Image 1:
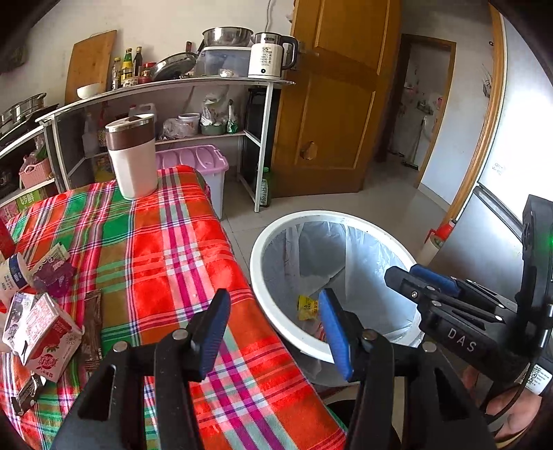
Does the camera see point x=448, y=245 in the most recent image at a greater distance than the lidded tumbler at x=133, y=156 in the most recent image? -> yes
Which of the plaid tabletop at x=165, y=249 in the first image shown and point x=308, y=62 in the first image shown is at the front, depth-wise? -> The plaid tabletop at x=165, y=249 in the first image shown is the nearer one.
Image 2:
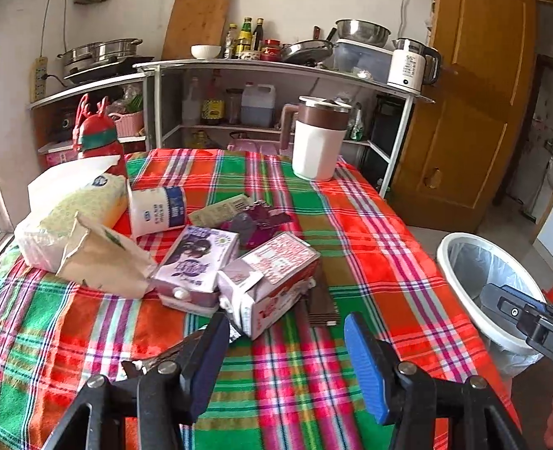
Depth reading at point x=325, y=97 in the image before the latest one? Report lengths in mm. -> Depth: 980 millimeters.
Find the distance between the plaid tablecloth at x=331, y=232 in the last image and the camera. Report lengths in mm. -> About 298 millimeters.
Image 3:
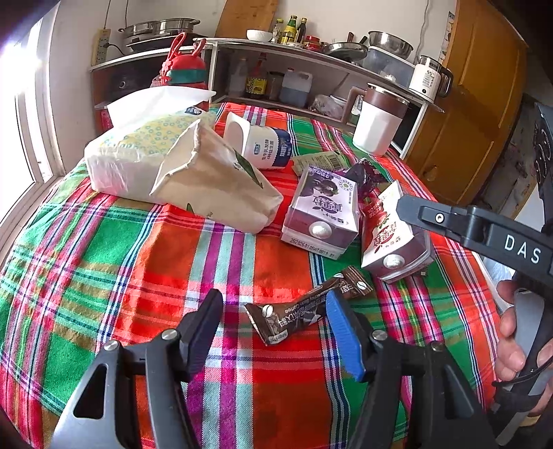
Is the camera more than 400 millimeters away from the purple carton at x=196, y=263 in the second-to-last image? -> no
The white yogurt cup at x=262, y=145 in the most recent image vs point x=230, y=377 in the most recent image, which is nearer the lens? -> Point x=230, y=377 in the most recent image, by the look of it.
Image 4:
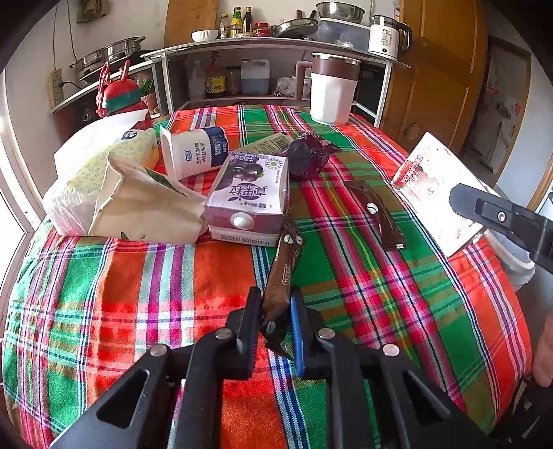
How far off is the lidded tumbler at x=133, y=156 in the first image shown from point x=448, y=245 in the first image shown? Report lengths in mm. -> 863 millimeters or so.
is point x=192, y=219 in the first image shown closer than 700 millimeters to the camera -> yes
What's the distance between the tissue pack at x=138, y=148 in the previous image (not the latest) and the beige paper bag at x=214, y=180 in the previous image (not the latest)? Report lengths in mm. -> The distance is about 71 millimeters.
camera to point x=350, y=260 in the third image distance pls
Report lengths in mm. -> About 164 millimeters from the camera.
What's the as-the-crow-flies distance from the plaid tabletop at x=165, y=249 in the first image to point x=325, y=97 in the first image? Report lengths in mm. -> About 1169 millimeters.
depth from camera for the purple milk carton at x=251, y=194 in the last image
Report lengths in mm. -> Estimated at 136 millimeters.
